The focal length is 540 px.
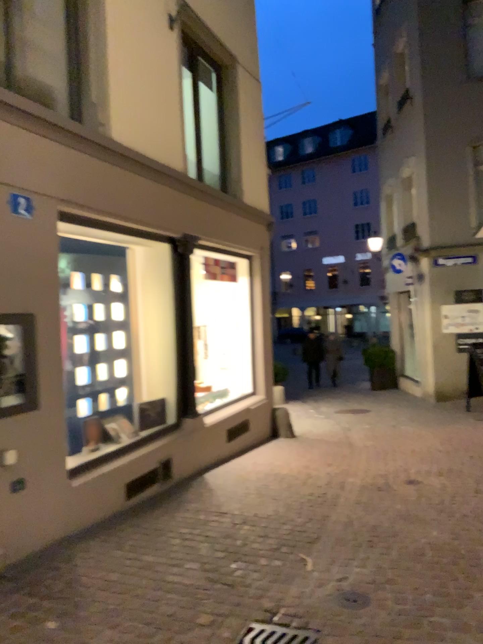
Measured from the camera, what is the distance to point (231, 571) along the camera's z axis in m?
3.29

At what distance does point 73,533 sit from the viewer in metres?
3.90

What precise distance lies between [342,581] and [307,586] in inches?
8.5

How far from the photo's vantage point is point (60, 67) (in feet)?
14.1

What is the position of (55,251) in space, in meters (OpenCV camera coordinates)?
(-1.31, -0.45, 3.81)

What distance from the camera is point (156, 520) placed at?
4203 mm

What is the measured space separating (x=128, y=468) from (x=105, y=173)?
98.1 inches

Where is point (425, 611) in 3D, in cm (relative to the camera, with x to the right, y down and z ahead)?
(95, 152, 276)

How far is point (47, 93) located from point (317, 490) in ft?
13.5

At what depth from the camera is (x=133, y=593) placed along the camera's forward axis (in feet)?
9.91

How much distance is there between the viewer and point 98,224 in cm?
439

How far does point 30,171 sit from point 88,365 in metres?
1.90

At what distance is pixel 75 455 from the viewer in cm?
462

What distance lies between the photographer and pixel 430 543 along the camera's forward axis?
11.9ft

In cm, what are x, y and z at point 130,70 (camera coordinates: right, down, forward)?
(-97, -216, 474)

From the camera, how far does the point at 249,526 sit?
4.07m

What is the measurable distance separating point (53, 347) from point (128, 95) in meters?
2.39
